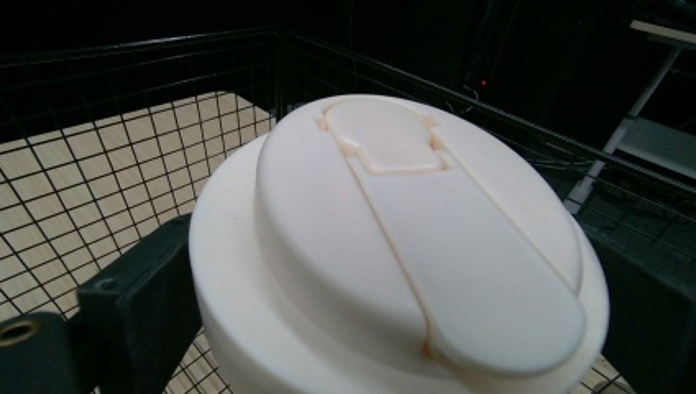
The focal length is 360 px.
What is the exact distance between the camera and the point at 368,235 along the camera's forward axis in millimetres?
59

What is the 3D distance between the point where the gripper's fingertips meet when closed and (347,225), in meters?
0.053

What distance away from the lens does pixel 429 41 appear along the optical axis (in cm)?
133.3

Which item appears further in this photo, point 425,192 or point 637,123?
point 637,123

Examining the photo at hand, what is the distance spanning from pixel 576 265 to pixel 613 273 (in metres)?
0.019

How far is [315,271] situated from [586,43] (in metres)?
1.443

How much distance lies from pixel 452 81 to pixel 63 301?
138.8cm

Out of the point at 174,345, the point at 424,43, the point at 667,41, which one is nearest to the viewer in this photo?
the point at 174,345

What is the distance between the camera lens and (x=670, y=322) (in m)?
0.063

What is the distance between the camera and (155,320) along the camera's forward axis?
0.066 m

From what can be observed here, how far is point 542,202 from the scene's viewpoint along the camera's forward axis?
72mm

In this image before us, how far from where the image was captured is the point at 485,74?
5.425 ft

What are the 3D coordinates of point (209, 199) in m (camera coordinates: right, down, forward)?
(-0.028, 0.001, 0.073)

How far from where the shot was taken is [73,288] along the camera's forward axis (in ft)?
0.809

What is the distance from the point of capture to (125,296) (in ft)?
0.192

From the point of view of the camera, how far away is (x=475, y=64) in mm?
1675

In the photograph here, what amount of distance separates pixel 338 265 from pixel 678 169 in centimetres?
186.8

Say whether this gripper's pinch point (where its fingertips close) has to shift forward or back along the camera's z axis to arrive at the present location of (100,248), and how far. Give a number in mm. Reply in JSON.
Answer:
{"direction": "forward", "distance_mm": 163}

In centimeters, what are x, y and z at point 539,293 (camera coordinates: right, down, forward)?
(3.1, 1.5, 5.7)

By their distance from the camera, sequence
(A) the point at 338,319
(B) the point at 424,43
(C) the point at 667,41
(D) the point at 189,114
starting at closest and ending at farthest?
(A) the point at 338,319
(D) the point at 189,114
(C) the point at 667,41
(B) the point at 424,43

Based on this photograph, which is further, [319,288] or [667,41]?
[667,41]

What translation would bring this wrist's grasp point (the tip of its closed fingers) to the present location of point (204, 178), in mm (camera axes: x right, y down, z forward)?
(-149, -25, 237)

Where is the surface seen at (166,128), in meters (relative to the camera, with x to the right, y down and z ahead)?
(-0.213, -0.080, 0.419)

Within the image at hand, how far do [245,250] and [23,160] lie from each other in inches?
16.20

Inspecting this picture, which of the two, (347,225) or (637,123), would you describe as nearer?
(347,225)

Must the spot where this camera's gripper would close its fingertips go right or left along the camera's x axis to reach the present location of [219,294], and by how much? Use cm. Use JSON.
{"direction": "left", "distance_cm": 3.0}
